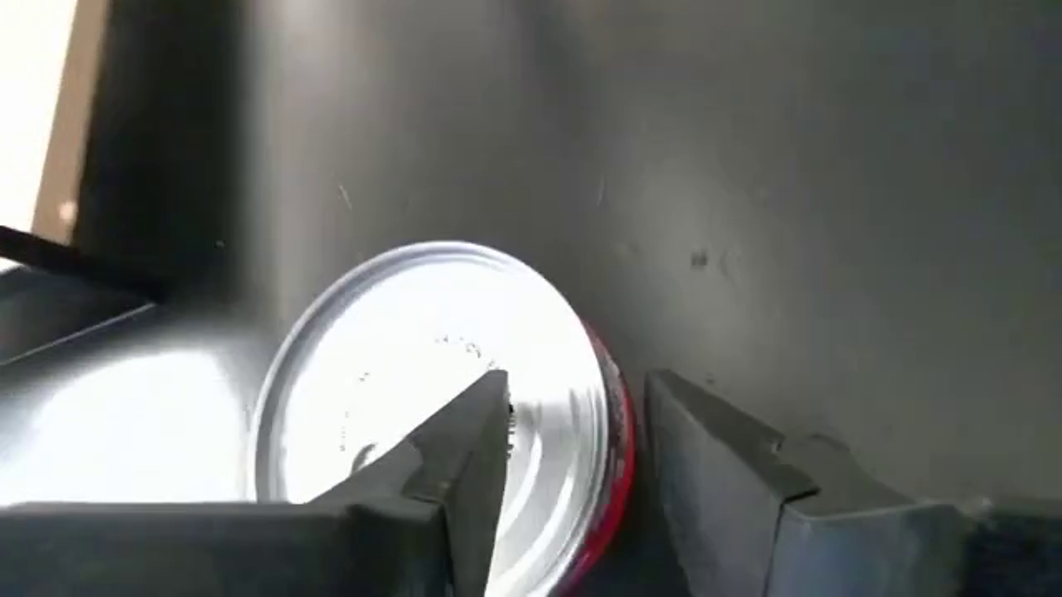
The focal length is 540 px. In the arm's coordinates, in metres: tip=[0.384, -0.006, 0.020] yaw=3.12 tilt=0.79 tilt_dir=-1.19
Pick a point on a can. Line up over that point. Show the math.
Can: at (440, 314)
Where the gripper would land: (584, 397)
Offset right in the picture ≈ -0.033 m
Offset up in the picture ≈ 0.022 m
Picture right, in the arm's axes = (cos(yaw), sin(yaw)) = (cos(3.12), sin(3.12)) = (-1.000, 0.022)
Picture up, in the arm's axes = (-sin(yaw), cos(yaw)) = (-0.022, -1.000)
Move = offset right × picture right + offset up × picture up = -0.033 × (-1.000, 0.022) + 0.022 × (-0.022, -1.000) = (0.033, -0.023) m
New position = tip + move = (0.384, -0.006) + (0.033, -0.023) = (0.417, -0.029) m
Length of the move = √(0.033² + (-0.023)²) = 0.040 m
Lined up before the move (within 0.02 m)? 0.040 ≥ 0.02, so no
